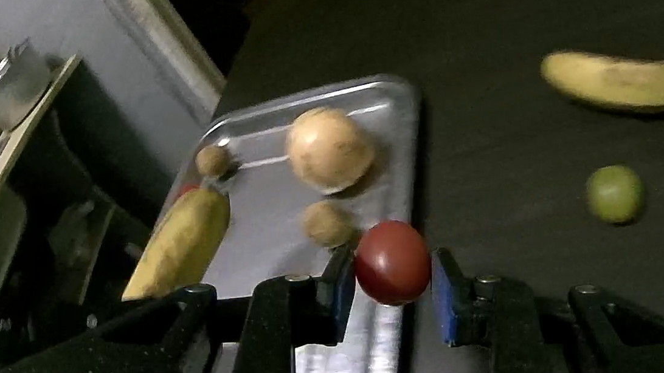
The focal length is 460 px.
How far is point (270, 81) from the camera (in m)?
0.427
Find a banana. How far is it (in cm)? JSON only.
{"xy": [605, 81], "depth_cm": 24.3}
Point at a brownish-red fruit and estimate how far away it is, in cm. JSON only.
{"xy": [392, 265], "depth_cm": 15.1}
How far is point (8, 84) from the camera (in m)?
0.694
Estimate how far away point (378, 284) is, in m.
0.150
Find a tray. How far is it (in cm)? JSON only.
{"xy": [264, 243], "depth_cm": 29.5}
